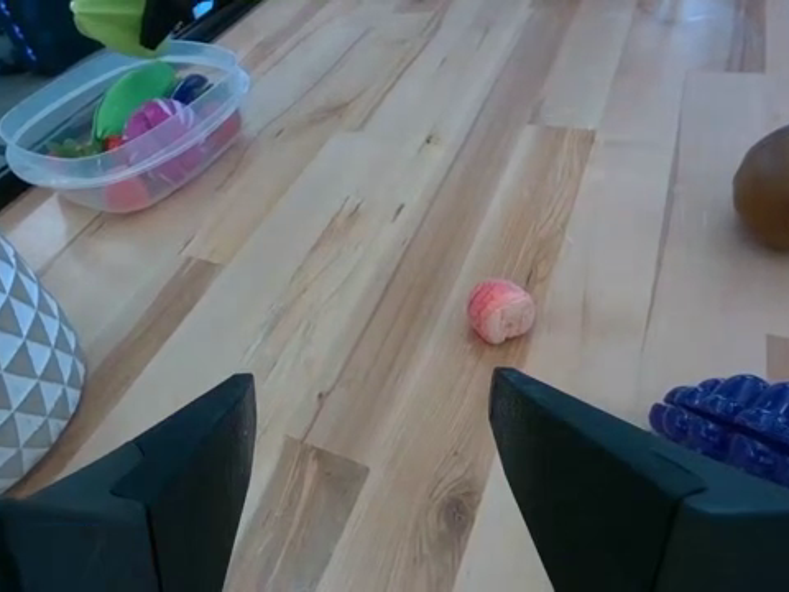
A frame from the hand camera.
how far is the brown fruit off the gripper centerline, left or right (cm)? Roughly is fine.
Right: 19 cm.
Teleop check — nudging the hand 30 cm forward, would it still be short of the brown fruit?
No.
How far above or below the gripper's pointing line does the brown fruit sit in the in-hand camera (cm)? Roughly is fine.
Up: 3 cm.
